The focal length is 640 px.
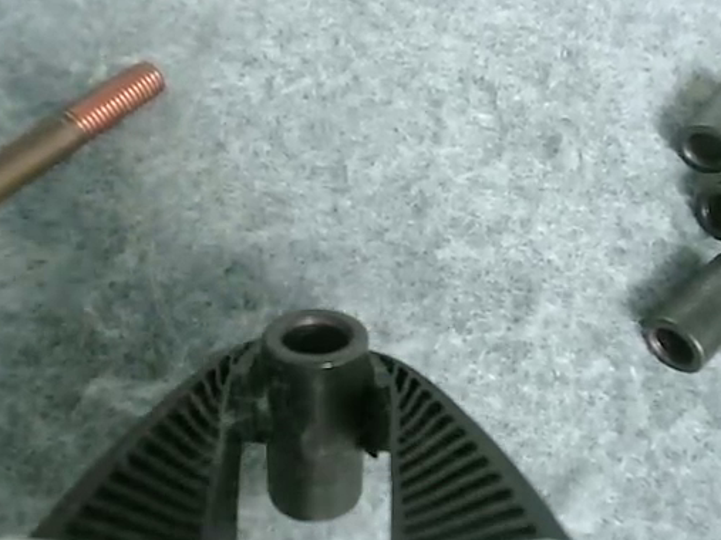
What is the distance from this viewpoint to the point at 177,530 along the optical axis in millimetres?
82

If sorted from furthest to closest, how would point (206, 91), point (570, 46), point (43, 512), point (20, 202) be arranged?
point (570, 46)
point (206, 91)
point (20, 202)
point (43, 512)

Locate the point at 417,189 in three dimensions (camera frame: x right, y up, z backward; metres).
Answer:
(0.016, 0.023, -0.180)

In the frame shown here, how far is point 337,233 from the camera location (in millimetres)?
170

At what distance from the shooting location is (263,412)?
4.41 inches

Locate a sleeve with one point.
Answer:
(309, 446)

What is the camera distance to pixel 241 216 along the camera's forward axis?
16.7 cm

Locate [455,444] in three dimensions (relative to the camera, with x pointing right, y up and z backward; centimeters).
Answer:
(1.4, -2.6, -9.9)

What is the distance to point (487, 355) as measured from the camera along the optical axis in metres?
0.166

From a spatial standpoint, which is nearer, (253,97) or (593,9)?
(253,97)

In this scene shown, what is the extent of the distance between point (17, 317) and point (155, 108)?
6.5cm

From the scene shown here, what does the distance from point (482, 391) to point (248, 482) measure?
0.061 metres

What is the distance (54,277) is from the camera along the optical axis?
0.502 feet

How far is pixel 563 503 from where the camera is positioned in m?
0.156

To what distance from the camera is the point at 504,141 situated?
0.193 meters

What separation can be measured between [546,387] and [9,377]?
0.128 metres

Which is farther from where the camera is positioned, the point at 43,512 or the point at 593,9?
the point at 593,9

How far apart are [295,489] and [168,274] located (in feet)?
0.217
